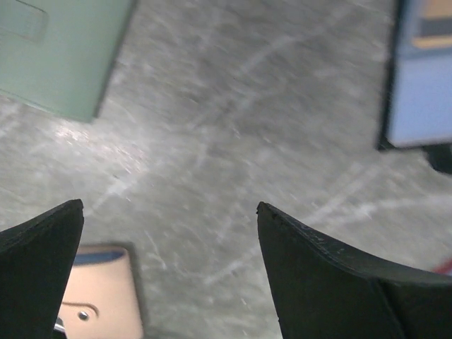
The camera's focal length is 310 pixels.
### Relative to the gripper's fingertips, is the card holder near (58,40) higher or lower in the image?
Higher.

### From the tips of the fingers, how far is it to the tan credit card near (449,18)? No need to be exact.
9 inches.

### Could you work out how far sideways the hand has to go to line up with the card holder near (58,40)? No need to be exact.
Left: 3 inches.

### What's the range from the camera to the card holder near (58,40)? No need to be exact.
9 inches.

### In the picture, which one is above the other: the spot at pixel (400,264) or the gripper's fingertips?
The gripper's fingertips.

